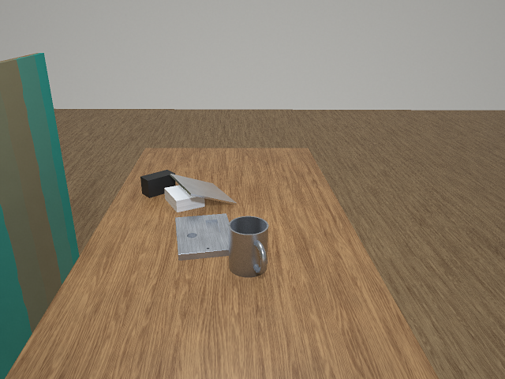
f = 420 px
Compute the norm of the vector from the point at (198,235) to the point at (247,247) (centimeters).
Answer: about 16.2 cm
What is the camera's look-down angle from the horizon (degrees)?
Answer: about 23°
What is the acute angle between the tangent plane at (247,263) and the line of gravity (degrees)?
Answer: about 0°
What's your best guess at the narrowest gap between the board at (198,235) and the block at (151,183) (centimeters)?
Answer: about 15.4 cm
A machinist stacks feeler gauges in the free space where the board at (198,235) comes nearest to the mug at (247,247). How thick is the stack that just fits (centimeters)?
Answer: about 0.8 cm
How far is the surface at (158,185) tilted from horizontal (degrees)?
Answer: about 90°
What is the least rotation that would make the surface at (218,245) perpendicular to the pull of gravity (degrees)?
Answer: about 0°
